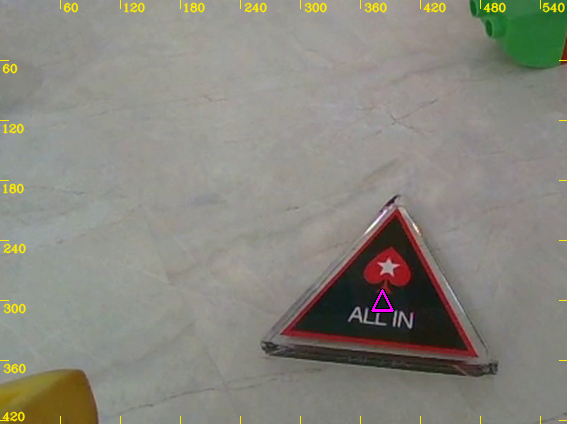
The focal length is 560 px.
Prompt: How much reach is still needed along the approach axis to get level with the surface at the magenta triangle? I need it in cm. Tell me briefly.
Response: Around 7.2 cm forward.

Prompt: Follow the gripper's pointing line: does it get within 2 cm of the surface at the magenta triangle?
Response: No

